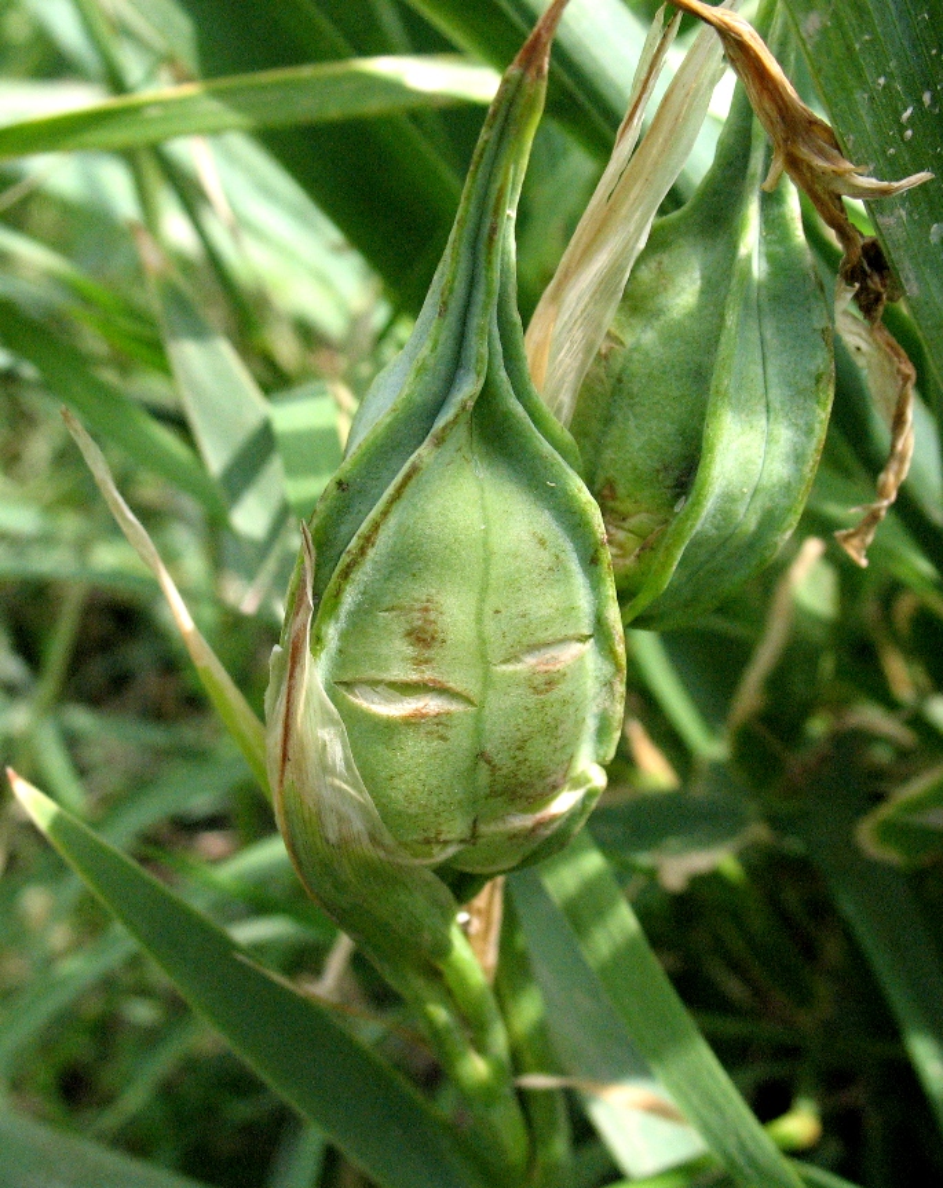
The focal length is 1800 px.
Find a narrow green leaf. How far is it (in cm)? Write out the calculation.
Position in the image: (222, 409)
Opposite edges: (142, 233), (271, 541)
Size in the image = √((271 − 142)² + (541 − 233)²) = 334 px
Actual size ≈ 5.3 cm
Distance = focal length × actual size / size in the image = 1800 × 5.3 / 334 = 28.6 cm
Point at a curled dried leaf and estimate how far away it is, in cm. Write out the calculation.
Position in the image: (891, 402)
Opposite edges: (847, 289), (866, 565)
Size in the image = √((866 − 847)² + (565 − 289)²) = 277 px
Actual size ≈ 3.0 cm
Distance = focal length × actual size / size in the image = 1800 × 3.0 / 277 = 19.5 cm
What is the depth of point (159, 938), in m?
0.219
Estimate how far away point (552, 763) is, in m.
0.167
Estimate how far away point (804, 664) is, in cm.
32.5
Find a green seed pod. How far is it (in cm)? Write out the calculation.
Position in the image: (711, 390)
Opposite edges: (669, 625), (739, 88)
Size in the image = √((739 − 669)² + (625 − 88)²) = 542 px
Actual size ≈ 5.3 cm
Distance = focal length × actual size / size in the image = 1800 × 5.3 / 542 = 17.6 cm
